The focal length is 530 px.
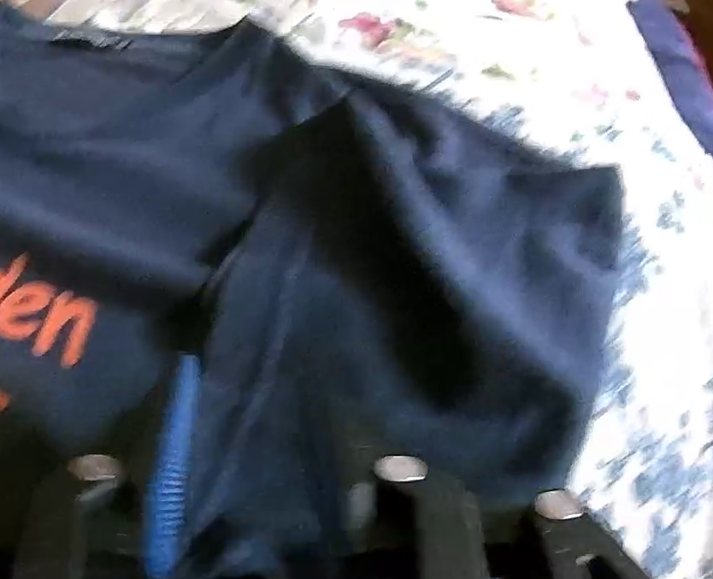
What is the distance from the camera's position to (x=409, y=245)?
0.16 m

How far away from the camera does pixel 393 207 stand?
0.550ft

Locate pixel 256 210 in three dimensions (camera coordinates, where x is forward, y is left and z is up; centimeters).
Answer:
(18.1, 3.3, 2.6)

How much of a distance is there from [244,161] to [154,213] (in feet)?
0.13

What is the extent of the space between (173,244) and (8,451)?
0.09 meters

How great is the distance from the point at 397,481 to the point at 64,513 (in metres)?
0.05

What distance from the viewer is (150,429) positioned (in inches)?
3.22

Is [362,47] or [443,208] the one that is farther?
[362,47]

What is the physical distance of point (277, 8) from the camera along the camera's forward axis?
34.18 inches

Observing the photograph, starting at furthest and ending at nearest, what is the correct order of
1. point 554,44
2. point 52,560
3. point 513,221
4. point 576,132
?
point 554,44 > point 576,132 > point 513,221 > point 52,560

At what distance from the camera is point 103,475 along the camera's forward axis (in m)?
0.07

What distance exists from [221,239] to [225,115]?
6.5 centimetres

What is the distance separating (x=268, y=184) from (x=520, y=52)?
31.49 inches

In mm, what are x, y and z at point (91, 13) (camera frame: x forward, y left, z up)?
(811, 458, 493)

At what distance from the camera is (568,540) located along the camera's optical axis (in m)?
0.07

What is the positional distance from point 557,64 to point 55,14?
2.879ft

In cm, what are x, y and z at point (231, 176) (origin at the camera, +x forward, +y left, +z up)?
(19.2, 4.4, 4.0)

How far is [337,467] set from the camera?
8.2 centimetres

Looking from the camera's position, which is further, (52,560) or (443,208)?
(443,208)

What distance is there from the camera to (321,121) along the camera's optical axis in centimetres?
20.0

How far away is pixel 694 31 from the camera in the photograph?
4.815 feet

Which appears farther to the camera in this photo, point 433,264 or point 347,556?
point 433,264

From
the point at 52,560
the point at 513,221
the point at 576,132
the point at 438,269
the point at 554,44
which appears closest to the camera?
the point at 52,560
